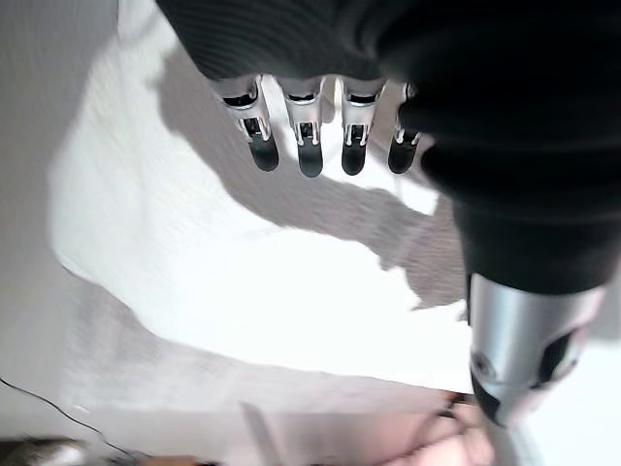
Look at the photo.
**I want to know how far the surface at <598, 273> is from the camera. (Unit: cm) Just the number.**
7.3

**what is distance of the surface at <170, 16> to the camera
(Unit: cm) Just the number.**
7.1

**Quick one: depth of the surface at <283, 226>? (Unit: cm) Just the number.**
28.4

